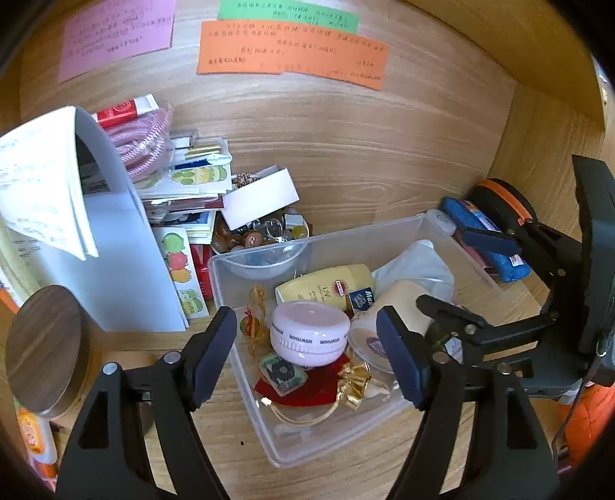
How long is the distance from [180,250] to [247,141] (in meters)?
0.14

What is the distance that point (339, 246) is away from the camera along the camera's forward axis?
0.24m

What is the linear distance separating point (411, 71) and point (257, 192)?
0.824 ft

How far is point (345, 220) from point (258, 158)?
16.3 centimetres

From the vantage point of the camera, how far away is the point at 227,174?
170 mm

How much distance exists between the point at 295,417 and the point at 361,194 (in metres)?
0.29

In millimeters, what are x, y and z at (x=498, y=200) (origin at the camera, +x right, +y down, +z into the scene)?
(337, -85, 309)

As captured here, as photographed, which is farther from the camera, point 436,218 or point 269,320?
point 436,218

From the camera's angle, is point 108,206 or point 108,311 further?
point 108,311

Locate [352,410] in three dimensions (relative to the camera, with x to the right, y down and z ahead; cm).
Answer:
(3.9, 14.0, 16.7)

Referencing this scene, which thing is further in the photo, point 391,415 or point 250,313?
point 250,313

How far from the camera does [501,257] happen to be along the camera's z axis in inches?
10.79

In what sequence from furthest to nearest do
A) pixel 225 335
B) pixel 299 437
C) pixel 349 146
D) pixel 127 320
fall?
pixel 349 146
pixel 127 320
pixel 299 437
pixel 225 335

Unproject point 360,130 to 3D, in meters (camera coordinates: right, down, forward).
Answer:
(0.066, -0.149, 0.264)

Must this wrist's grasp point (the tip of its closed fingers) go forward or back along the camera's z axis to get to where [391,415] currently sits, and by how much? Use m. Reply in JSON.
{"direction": "back", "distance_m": 0.024}

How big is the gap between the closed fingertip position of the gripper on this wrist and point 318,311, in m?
0.06

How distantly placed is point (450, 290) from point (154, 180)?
0.29 m

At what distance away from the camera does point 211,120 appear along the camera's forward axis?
0.680 feet

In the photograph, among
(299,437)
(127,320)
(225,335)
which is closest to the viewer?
(225,335)

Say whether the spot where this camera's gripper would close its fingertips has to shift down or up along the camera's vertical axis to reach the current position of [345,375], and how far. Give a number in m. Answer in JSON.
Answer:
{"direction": "down", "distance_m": 0.064}

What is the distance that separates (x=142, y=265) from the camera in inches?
5.85

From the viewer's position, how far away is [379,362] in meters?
0.19

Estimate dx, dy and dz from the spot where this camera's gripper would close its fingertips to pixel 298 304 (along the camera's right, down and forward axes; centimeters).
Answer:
(-0.7, 1.1, 5.9)

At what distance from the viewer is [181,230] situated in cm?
15.7

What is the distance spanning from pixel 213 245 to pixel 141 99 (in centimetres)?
15.8

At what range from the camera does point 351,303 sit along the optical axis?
0.22 metres

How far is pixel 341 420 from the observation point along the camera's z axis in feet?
0.52
